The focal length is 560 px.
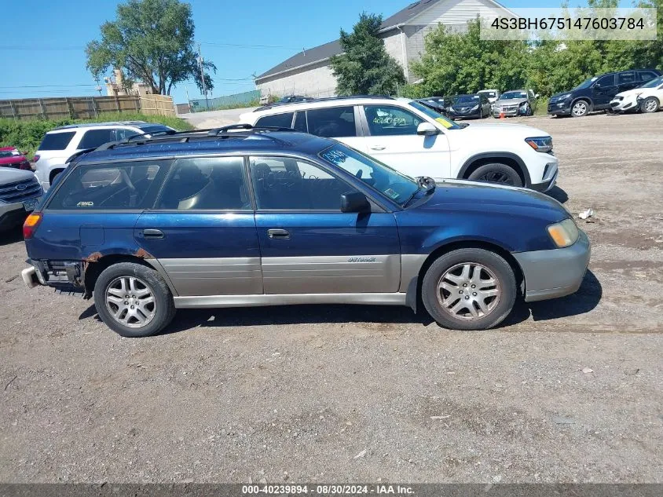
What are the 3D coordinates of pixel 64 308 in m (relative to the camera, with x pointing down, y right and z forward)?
(0.65, -2.91, 6.12)

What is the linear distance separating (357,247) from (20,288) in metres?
4.71

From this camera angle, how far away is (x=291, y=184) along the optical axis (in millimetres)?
4824

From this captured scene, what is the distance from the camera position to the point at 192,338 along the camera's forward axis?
5071mm

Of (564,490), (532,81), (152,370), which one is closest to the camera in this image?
(564,490)

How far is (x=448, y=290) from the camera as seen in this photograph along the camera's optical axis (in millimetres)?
4609

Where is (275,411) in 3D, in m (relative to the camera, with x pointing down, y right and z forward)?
(1.11, -0.38, 3.79)

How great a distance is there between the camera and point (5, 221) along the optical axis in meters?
9.01

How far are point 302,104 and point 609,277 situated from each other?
4930 mm

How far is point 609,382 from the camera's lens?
376 cm

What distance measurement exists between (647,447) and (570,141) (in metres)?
14.6

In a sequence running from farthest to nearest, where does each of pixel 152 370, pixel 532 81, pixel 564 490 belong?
pixel 532 81
pixel 152 370
pixel 564 490

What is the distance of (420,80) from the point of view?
139ft

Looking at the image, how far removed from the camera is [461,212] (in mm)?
4593

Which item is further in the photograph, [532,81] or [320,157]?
[532,81]

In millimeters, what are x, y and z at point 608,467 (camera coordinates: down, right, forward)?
(1166, 1473, 2977)

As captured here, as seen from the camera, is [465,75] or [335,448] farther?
[465,75]

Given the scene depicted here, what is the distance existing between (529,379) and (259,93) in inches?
2576

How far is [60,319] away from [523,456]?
4.74 meters

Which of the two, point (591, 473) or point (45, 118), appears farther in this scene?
point (45, 118)

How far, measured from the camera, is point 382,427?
11.5ft

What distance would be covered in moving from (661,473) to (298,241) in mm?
2937

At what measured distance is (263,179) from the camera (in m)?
4.86
